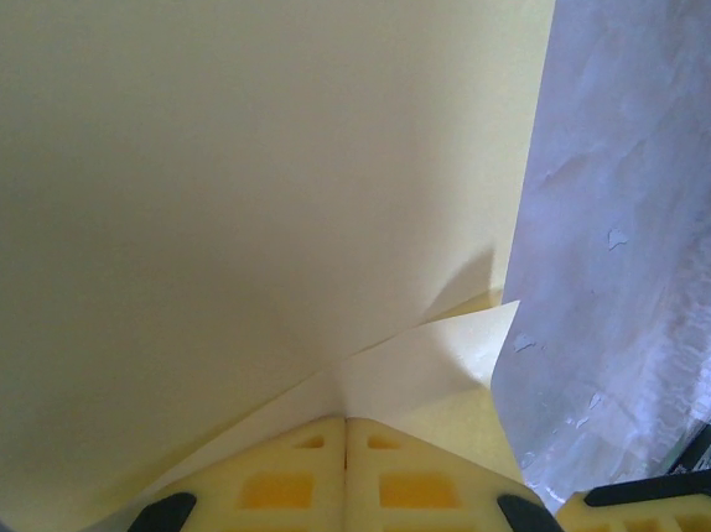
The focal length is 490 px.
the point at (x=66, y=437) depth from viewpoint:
59 mm
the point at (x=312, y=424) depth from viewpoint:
86 mm
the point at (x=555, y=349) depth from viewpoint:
152 mm
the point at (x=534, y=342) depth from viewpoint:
140 mm
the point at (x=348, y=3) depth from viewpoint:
67 mm
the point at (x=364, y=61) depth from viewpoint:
72 mm
